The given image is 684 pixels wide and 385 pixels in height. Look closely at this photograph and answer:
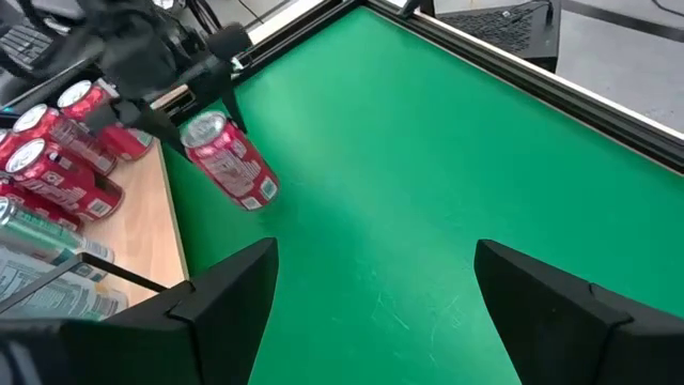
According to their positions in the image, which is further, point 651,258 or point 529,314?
point 651,258

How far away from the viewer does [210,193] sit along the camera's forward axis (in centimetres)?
54.2

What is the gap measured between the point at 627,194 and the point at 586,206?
40 mm

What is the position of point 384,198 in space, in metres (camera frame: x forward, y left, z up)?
(0.433, -0.047, -0.005)

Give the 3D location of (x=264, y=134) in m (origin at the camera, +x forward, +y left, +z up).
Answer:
(0.583, 0.138, 0.101)

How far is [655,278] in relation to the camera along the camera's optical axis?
11.44 inches

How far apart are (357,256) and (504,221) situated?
16.4 centimetres

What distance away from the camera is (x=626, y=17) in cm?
161.9

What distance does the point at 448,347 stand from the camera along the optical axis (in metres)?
0.31

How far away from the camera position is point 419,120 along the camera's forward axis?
1.607 ft

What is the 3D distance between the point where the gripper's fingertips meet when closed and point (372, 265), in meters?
0.28

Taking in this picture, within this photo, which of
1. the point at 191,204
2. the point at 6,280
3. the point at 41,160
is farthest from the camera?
the point at 191,204

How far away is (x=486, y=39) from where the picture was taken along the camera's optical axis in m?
0.93

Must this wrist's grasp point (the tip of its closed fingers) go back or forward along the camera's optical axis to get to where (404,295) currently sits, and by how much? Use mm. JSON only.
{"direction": "forward", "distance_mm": 244}

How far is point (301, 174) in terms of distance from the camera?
0.50 metres

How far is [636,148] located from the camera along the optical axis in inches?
14.34

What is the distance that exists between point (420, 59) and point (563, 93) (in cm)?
22.6

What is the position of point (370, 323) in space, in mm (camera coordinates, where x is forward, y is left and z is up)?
(348, -24, -130)

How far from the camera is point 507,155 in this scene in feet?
1.35

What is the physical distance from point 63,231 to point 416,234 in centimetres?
40.9

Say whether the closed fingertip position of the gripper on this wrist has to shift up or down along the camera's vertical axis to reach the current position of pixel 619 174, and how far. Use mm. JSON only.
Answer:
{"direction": "up", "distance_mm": 38}

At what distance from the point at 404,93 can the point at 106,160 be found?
0.49 metres

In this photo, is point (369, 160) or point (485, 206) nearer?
point (485, 206)

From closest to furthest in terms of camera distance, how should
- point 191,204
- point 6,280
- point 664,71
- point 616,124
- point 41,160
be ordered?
point 6,280, point 616,124, point 41,160, point 191,204, point 664,71

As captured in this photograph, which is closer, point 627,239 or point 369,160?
point 627,239

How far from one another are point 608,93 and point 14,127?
5.994ft

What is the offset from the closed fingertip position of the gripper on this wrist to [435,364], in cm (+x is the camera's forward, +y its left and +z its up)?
(19.9, -6.9, -13.4)
